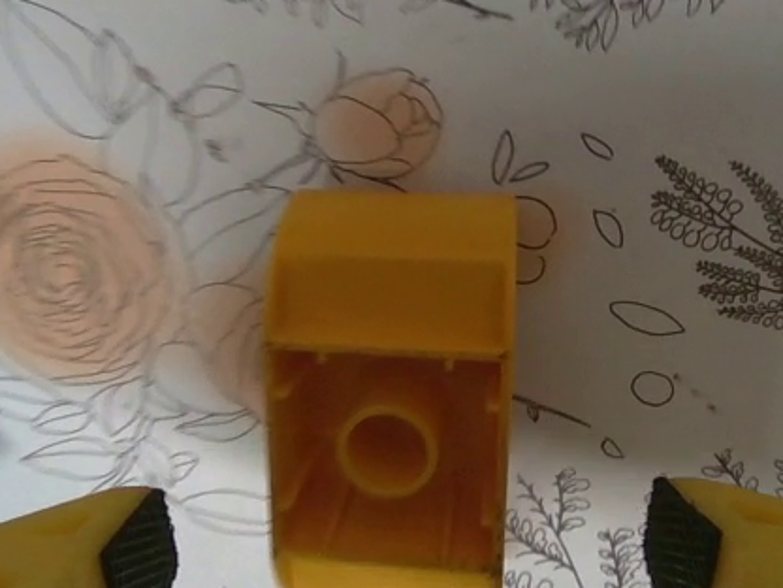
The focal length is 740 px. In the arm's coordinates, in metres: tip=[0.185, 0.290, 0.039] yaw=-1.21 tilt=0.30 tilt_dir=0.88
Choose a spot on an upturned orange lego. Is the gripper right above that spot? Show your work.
Upturned orange lego: pixel (392, 408)
Spot straight below the gripper: (415, 495)
Offset right in the picture ≈ -0.002 m
Offset up in the picture ≈ 0.014 m
Picture right, in the arm's axes = (cos(yaw), sin(yaw)) = (cos(-1.21), sin(-1.21)) = (0.353, -0.936)
Picture up, in the arm's axes = (-sin(yaw), cos(yaw)) = (0.936, 0.353)
Move = offset right · picture right + offset up · picture up = -0.002 · (0.353, -0.936) + 0.014 · (0.936, 0.353) = (0.012, 0.007) m
Goal = tip + move = (0.185, 0.290) + (0.012, 0.007) = (0.197, 0.297) m
Distance to move = √(0.012² + 0.007²) = 0.014 m
Lined up (within 0.02 m)? 0.014 < 0.02, so yes
